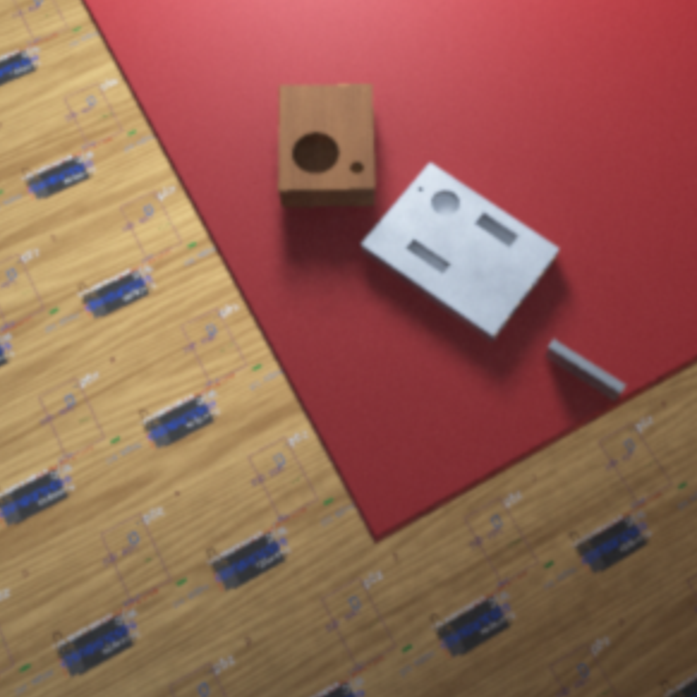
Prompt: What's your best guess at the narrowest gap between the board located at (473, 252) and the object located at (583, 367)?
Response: About 4 centimetres.

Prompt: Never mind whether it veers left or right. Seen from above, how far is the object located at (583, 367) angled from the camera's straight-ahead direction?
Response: About 50°.

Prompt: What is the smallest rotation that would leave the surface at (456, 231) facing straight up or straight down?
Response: About 0°.

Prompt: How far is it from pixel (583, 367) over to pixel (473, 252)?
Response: About 13 centimetres.

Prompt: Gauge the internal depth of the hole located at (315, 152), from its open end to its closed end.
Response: About 2 centimetres.

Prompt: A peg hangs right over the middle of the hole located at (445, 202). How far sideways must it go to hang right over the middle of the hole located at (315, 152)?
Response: About 12 centimetres.

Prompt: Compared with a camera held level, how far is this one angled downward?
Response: About 71°.

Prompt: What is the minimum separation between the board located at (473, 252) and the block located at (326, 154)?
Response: About 2 centimetres.

